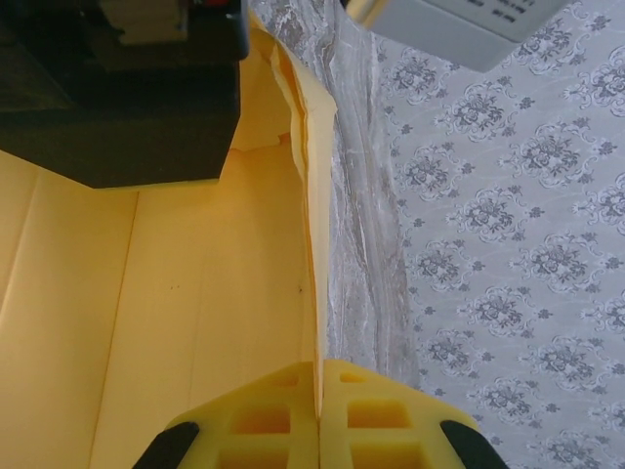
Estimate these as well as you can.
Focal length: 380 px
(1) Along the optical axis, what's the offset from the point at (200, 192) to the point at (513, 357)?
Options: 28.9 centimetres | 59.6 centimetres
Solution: 28.9 centimetres
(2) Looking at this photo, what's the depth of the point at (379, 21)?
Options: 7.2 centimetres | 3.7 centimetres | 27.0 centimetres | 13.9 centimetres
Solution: 7.2 centimetres
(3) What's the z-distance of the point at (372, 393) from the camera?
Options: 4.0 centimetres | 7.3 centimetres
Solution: 7.3 centimetres
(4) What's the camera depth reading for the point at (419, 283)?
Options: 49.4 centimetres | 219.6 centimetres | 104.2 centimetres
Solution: 49.4 centimetres
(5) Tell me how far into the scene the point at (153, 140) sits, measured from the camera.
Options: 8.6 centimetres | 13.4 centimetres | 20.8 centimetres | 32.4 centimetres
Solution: 8.6 centimetres
